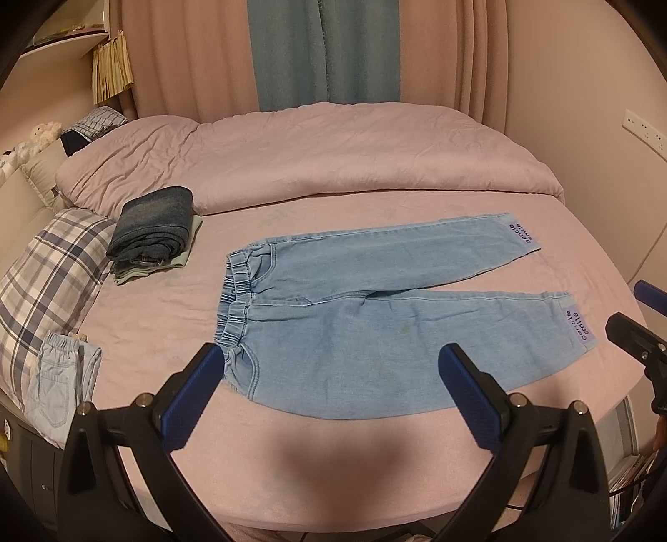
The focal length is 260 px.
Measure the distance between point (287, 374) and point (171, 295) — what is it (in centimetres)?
30.9

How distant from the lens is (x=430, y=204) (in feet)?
1.977

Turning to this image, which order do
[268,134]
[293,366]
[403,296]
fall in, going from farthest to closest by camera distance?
[268,134] → [403,296] → [293,366]

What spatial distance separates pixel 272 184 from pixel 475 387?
0.636 m

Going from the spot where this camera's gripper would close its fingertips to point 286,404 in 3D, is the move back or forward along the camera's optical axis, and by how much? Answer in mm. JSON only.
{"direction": "forward", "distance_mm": 166}

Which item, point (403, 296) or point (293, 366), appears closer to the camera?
point (293, 366)

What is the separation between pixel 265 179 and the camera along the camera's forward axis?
615 millimetres

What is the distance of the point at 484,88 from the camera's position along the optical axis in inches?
40.03

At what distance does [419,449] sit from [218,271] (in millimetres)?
471

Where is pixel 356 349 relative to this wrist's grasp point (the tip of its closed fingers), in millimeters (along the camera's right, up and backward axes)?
(30, -75, -219)

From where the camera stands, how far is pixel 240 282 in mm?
431

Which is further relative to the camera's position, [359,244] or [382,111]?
[382,111]

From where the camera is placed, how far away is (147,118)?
83.9 cm

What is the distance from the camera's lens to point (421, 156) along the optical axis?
2.051 feet

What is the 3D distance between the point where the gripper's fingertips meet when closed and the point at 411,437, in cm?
23.0

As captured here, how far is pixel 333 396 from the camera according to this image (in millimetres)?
303

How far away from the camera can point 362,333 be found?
1.205 feet

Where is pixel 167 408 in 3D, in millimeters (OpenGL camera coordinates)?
(-54, -44, -61)

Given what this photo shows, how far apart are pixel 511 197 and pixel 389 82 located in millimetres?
923

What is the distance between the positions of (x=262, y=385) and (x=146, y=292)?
0.371 m

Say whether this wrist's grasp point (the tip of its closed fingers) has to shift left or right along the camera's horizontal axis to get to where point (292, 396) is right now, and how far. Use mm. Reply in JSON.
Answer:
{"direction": "left", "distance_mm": 55}

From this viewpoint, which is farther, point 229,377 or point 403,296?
point 403,296

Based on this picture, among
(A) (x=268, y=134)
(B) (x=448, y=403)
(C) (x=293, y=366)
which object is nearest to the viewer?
(B) (x=448, y=403)

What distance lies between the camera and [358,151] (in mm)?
663

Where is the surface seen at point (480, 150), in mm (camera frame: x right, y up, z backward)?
(465, 388, -662)

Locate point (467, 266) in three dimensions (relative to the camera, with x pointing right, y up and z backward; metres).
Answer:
(0.254, 0.010, -0.446)

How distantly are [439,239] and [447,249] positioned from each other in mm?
31
